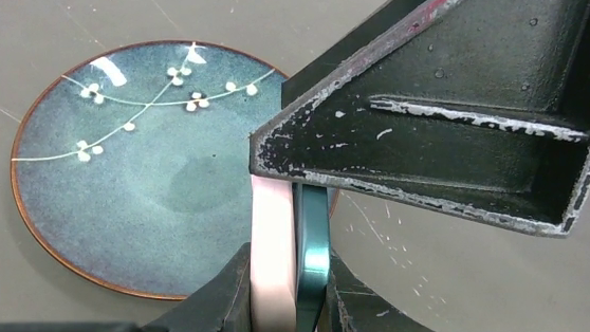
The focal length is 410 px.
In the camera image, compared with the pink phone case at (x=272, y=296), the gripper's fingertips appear higher.
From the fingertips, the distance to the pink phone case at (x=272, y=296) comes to 4.4 centimeters.
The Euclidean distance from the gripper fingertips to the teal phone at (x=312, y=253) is 4.4 centimeters.
